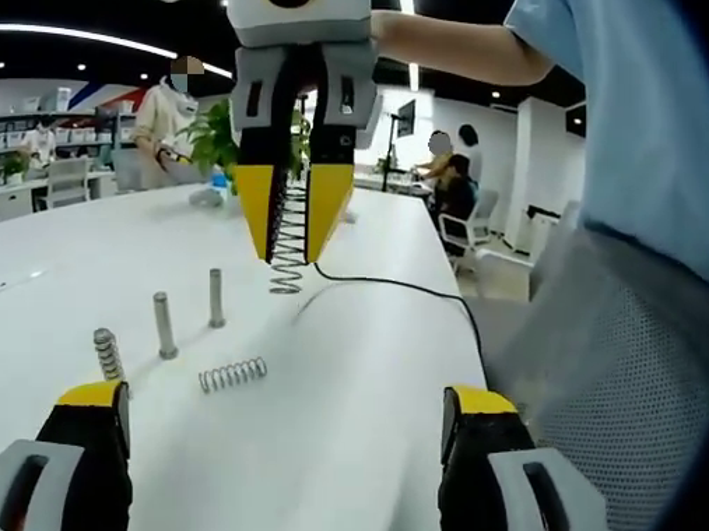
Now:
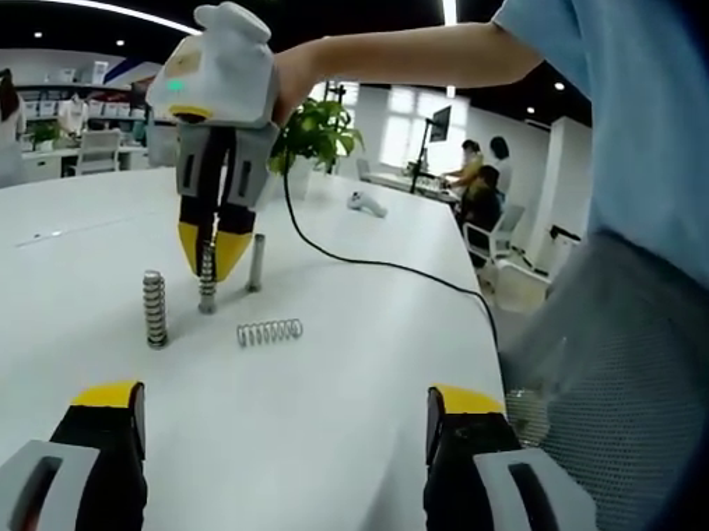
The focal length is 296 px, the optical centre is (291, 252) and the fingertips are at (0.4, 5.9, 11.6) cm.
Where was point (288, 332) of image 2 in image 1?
[252, 373]
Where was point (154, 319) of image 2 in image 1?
[108, 368]
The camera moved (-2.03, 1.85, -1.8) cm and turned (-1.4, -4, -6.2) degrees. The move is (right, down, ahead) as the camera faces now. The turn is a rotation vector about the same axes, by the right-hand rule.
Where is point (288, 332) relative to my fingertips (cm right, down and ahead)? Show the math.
In image 1: (252, 373)
Lens distortion: too large to triangulate
Depth by eye ≈ 23.9 cm
Right of the camera ≈ -0.3 cm
Down from the camera ≈ 6.7 cm
Offset = (right, down, depth) - fingertips = (-0.3, 6.7, 23.9) - (0.4, 5.9, 11.6) = (-0.7, 0.8, 12.3) cm
Would closing now pinch that exact spot? no
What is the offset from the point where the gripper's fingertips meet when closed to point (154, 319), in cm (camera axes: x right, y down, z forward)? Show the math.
In image 1: (108, 368)
Lens distortion: too large to triangulate
Depth by eye ≈ 18.5 cm
Right of the camera ≈ -9.4 cm
Down from the camera ≈ 4.6 cm
Offset = (right, down, depth) - fingertips = (-9.4, 4.6, 18.5) - (0.4, 5.9, 11.6) = (-9.8, -1.3, 6.9) cm
Would closing now pinch that exact spot? no
